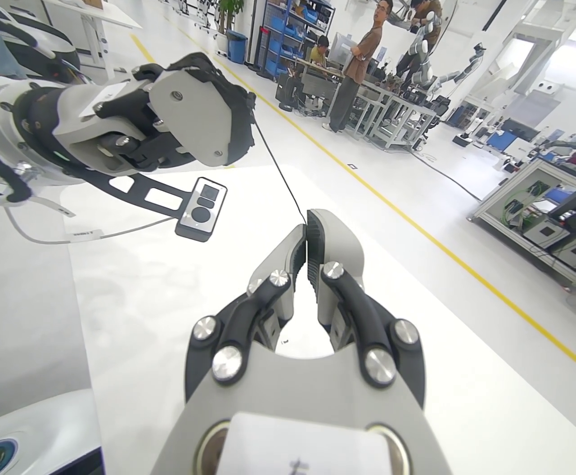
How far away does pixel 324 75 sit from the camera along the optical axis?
11.886 feet

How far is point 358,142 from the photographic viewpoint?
141.53 inches

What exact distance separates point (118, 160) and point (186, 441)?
16.9 centimetres

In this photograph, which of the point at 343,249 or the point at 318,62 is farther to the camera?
the point at 318,62

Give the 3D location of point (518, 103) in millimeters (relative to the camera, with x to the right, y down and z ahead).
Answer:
(4800, -2665, 4506)

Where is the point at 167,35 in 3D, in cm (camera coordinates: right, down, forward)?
(-258.9, -350.2, 376.0)

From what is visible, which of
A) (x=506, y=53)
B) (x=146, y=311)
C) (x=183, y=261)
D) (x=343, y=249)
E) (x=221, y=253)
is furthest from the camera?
(x=506, y=53)

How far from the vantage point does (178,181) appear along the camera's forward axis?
506 mm

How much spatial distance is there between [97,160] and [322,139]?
3.198 metres

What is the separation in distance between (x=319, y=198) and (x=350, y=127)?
384.8 cm

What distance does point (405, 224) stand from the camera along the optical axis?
2093mm

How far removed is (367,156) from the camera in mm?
3224

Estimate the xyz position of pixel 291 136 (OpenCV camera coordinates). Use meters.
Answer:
(-0.193, -1.195, 2.779)

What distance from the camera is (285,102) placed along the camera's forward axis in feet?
11.430

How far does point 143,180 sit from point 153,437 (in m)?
0.277

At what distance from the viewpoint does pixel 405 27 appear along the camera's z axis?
3.524 meters

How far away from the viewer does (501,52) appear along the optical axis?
13.634 ft

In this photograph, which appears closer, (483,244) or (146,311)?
(146,311)

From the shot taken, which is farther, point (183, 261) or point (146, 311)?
point (183, 261)

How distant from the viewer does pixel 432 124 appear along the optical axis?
440.7cm

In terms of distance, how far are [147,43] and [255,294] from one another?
4.801m

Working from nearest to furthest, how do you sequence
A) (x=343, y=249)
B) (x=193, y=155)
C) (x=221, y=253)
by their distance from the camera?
(x=343, y=249)
(x=193, y=155)
(x=221, y=253)

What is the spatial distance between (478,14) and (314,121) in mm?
3860
